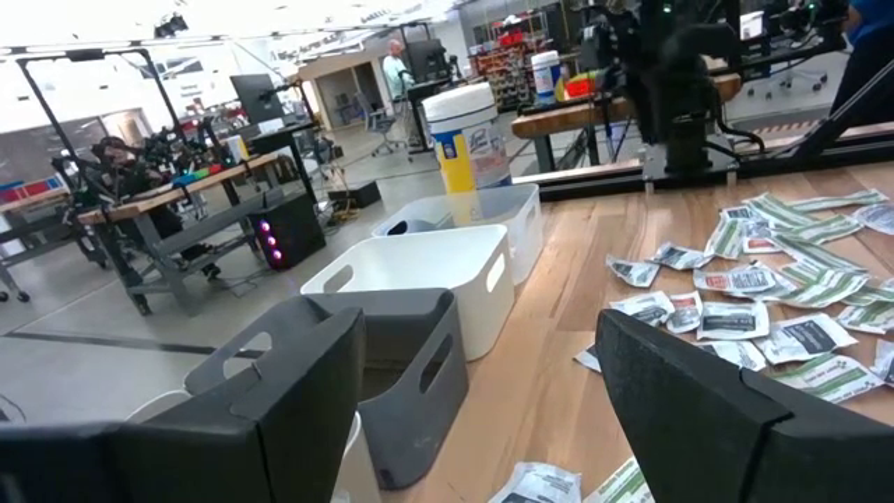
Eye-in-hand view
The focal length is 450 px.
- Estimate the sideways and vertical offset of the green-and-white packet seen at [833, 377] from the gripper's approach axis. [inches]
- 9.4 inches right, then 4.7 inches down
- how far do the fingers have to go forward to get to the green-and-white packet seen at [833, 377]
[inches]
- approximately 6.0 inches
